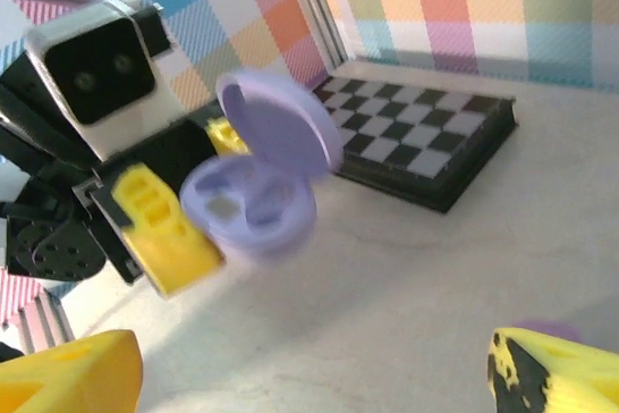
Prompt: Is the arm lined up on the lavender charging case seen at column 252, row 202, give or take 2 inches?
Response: Yep

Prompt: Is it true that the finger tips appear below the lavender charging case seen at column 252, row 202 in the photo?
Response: Yep

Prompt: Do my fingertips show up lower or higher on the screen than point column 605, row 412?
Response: Higher

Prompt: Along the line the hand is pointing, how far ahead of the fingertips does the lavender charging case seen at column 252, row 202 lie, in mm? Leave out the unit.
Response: 76

